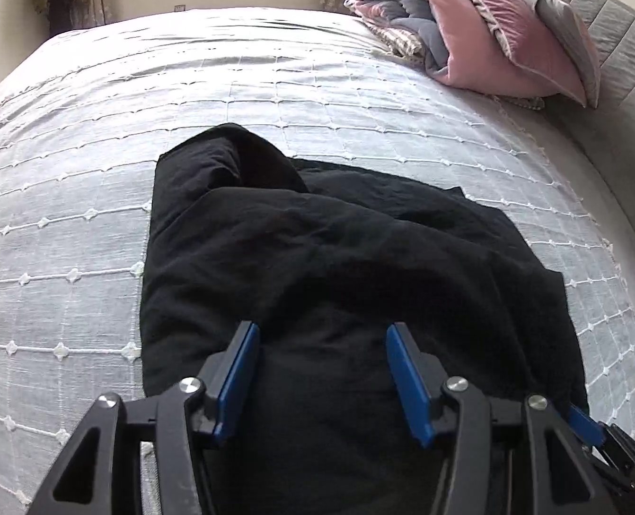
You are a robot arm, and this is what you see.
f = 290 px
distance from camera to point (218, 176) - 17.0 centimeters
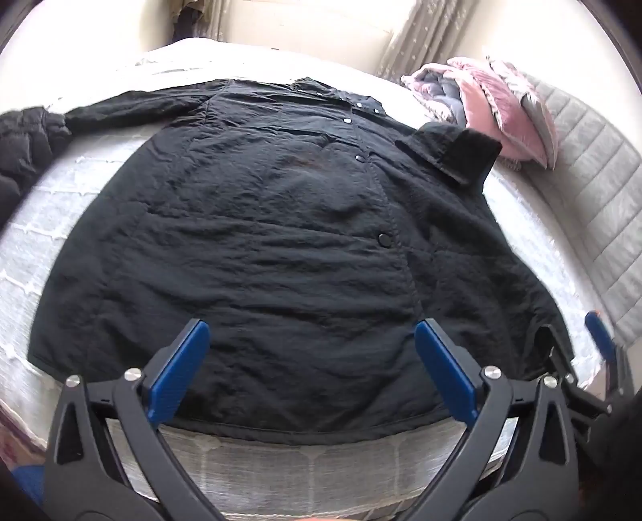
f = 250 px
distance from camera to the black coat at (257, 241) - 22.8 centimeters
